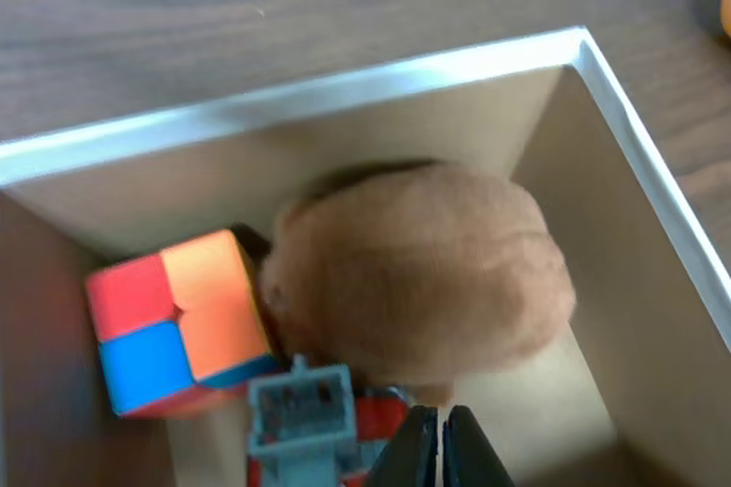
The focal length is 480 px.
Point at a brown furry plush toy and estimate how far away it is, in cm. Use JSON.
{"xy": [419, 289], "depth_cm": 13.4}
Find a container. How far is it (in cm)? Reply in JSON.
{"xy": [650, 427], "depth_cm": 18.4}
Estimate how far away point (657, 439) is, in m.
0.181
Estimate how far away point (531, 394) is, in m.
0.213
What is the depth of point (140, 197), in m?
0.155
